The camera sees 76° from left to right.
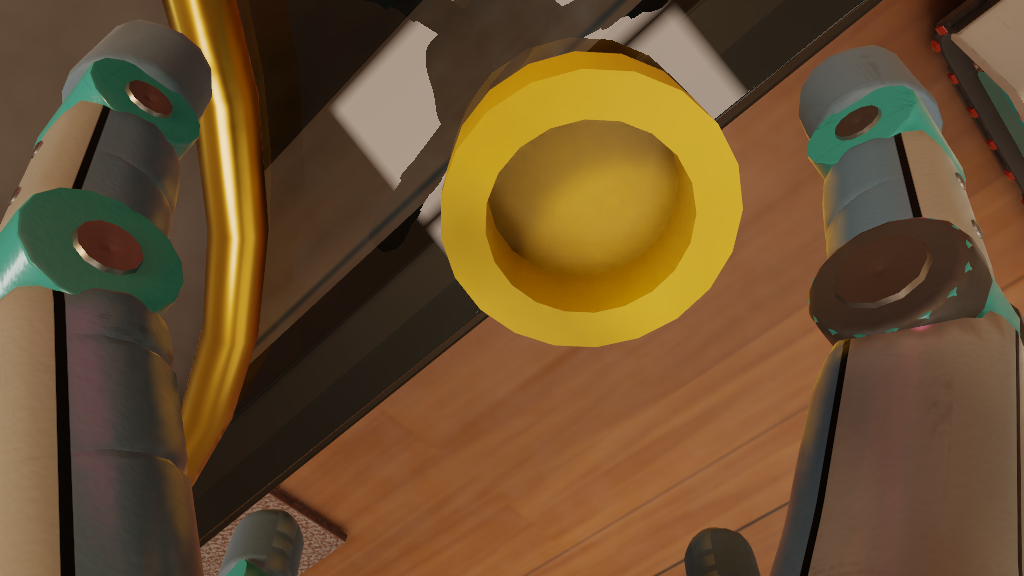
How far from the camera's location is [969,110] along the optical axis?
2.054ft

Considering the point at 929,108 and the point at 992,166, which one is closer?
the point at 929,108

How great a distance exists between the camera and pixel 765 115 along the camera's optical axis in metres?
0.633

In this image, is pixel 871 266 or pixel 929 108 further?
pixel 929 108

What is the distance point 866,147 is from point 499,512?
89.2 cm

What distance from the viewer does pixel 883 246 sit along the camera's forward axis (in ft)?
0.208

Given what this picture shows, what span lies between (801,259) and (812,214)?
0.053m

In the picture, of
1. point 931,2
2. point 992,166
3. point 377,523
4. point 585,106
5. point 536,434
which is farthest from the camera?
point 377,523

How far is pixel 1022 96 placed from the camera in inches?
19.50

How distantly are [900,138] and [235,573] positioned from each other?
13.5 cm

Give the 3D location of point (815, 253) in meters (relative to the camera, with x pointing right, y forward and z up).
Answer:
(0.326, 0.707, 0.037)

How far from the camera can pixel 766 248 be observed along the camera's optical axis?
2.310 ft

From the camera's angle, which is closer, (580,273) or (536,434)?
(580,273)

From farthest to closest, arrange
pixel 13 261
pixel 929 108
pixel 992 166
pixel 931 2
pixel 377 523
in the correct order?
pixel 377 523 > pixel 992 166 > pixel 931 2 > pixel 929 108 > pixel 13 261

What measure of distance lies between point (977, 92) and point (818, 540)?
0.725m

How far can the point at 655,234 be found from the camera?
200 mm

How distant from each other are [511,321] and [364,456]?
72.2cm

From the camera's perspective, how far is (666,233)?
0.643ft

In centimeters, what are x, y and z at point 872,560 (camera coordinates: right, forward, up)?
(2.5, 4.5, -1.9)

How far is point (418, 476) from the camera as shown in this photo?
0.872 m

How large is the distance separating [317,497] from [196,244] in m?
0.777

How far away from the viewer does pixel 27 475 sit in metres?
0.045

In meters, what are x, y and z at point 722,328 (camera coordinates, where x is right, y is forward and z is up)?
(0.241, 0.755, -0.046)
